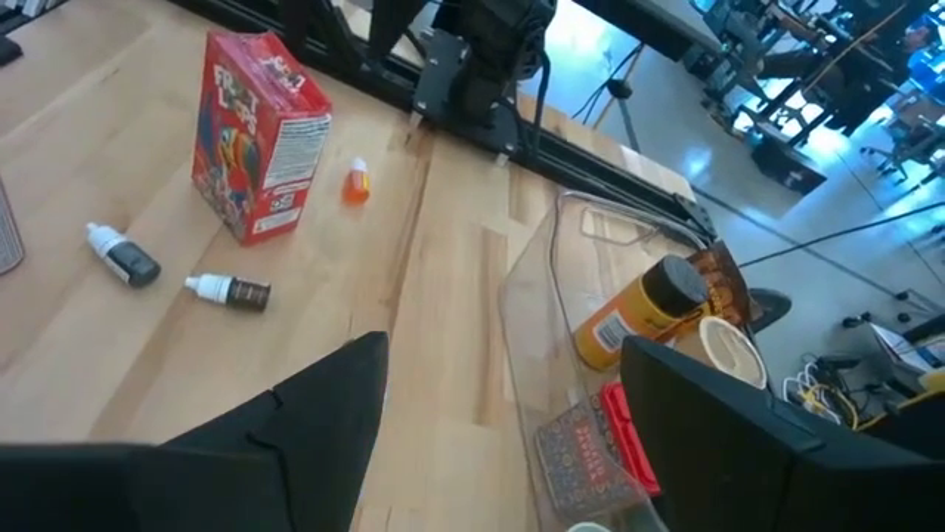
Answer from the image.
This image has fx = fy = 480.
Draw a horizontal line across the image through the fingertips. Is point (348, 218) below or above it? above
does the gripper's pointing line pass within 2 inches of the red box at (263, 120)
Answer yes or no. no
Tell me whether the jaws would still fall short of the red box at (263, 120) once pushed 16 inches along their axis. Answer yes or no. no
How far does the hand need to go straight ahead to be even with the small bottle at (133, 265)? 6.5 inches
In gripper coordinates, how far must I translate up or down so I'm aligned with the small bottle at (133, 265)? down by 1.6 inches
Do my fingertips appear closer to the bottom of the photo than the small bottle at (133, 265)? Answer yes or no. yes
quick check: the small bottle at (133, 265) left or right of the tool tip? left
